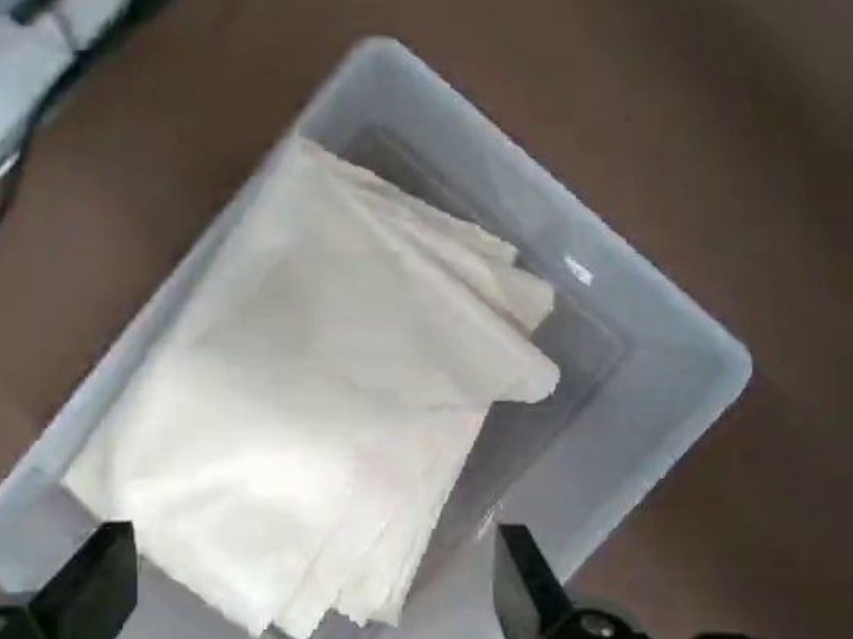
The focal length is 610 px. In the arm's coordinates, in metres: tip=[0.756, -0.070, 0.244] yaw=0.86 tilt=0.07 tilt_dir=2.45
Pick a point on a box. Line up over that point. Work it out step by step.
Box: at (564, 465)
Where the gripper would land: (342, 416)
Offset right in the picture ≈ 0.133 m
Offset up in the picture ≈ -0.039 m
Picture right, in the arm's axes = (cos(yaw), sin(yaw)) = (cos(0.86), sin(0.86)) = (0.652, 0.758)
Picture up, in the arm's axes = (-sin(yaw), cos(yaw)) = (-0.758, 0.652)
Move = offset right × picture right + offset up × picture up = 0.133 × (0.652, 0.758) + (-0.039) × (-0.758, 0.652) = (0.116, 0.075) m
Goal = tip + move = (0.756, -0.070) + (0.116, 0.075) = (0.872, 0.005) m
Length of the move = √(0.116² + 0.075²) = 0.138 m
Lined up already (within 0.02 m)? 0.138 ≥ 0.02, so no
